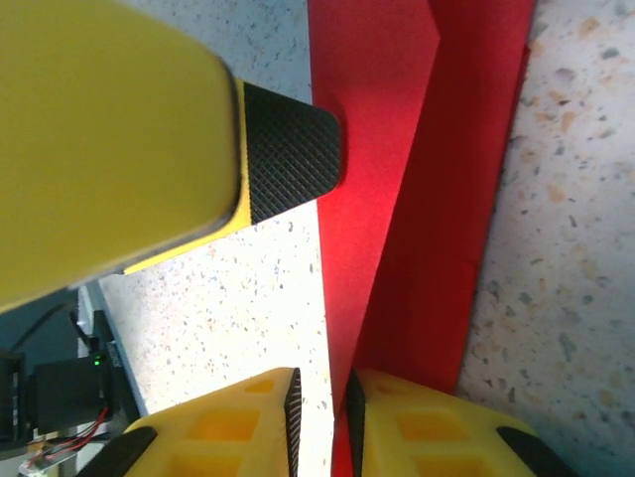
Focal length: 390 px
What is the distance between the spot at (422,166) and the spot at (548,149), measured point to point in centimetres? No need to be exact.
2 cm
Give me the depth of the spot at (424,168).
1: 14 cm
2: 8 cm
2
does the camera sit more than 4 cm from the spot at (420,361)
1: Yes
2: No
1
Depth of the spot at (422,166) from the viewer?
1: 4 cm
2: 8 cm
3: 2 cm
2
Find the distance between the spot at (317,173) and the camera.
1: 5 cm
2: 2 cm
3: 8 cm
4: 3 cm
3
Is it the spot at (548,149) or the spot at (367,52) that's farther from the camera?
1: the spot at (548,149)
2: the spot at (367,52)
2
